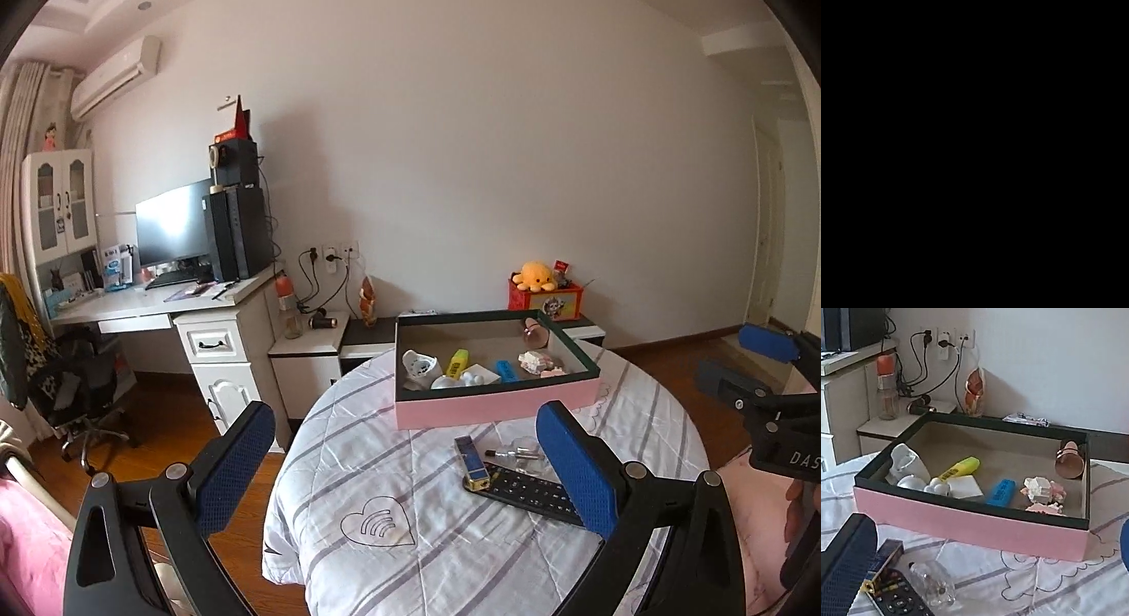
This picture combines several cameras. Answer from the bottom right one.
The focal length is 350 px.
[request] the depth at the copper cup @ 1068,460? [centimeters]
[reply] 50.4
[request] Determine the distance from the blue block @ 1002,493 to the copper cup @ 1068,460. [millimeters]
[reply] 120
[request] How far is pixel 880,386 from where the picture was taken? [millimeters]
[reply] 1326
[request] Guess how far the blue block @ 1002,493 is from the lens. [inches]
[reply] 18.1
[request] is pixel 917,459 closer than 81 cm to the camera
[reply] yes
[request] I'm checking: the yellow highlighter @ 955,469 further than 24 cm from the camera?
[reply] yes
